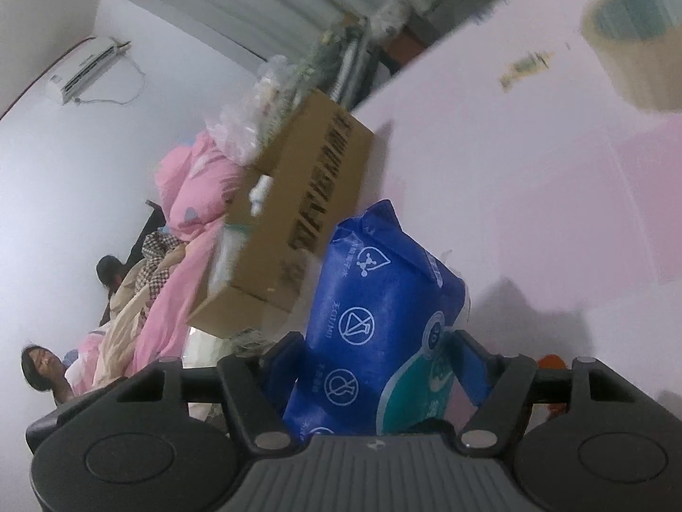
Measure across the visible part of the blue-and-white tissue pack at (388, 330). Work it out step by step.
True span ≈ 5.0 cm
Edges: (311, 310), (445, 345)
Span in pixels = √((445 − 311)² + (345 − 310)²) = 138 px
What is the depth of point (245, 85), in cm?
272.7
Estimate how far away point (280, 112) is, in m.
0.797
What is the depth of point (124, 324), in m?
0.623
